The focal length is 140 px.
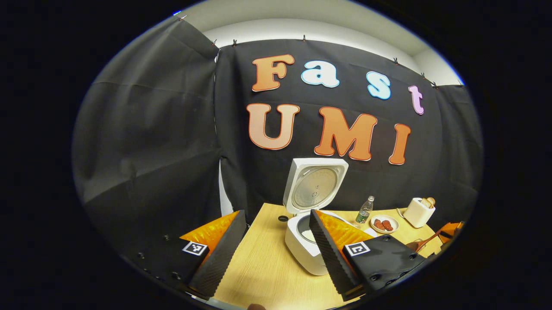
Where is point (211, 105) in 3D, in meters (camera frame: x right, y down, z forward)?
(-0.432, -0.392, 0.810)

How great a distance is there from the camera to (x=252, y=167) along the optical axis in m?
0.94

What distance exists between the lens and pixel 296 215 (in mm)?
490

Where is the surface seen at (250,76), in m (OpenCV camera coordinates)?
(-0.165, -0.601, 0.758)

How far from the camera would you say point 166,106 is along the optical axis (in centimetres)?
45.1

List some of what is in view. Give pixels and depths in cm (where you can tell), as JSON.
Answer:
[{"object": "rice cooker", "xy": [304, 237], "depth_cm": 35.8}, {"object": "spoon", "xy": [424, 241]}]

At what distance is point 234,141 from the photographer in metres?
0.91

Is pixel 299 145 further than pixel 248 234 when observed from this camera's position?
Yes

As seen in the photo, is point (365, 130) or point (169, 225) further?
point (365, 130)

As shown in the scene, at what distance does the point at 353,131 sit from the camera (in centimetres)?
68.4

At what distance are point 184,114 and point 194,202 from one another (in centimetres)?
55.9

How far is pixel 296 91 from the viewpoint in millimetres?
720

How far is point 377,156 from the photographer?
67.5 centimetres

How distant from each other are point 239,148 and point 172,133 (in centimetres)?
48.4

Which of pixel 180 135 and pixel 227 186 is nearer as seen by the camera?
pixel 180 135

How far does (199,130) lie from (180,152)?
0.705ft

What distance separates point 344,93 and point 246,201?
113.9cm

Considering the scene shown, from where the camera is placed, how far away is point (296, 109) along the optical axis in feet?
2.41
